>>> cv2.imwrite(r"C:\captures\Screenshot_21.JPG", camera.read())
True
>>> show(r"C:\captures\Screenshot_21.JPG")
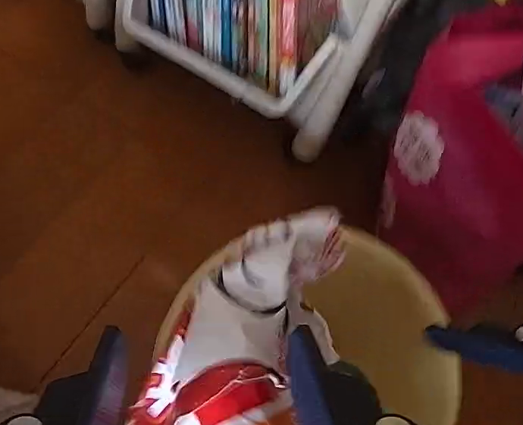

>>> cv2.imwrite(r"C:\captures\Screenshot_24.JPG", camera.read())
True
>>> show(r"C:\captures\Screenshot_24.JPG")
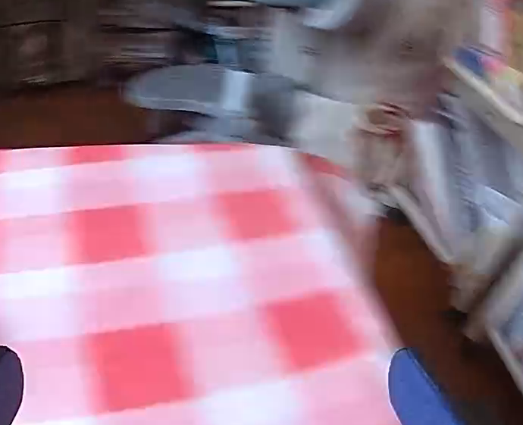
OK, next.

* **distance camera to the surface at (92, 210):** 32.3 centimetres
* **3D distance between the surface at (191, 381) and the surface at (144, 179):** 17.6 centimetres
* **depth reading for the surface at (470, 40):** 72.6 centimetres
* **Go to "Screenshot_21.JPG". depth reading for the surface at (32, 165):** 53.3 centimetres
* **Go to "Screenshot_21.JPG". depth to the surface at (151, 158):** 57.3 centimetres
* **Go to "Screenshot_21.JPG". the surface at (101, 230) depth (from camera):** 51.7 centimetres
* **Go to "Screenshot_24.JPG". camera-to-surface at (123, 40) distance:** 124.5 centimetres
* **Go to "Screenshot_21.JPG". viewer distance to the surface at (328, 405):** 9.0 centimetres
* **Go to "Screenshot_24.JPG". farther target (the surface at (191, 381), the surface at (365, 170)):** The surface at (365, 170)
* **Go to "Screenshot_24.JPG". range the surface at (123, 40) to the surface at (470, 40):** 94.4 centimetres
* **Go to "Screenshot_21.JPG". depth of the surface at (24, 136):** 54.8 centimetres
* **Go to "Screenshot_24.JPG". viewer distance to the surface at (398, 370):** 11.1 centimetres
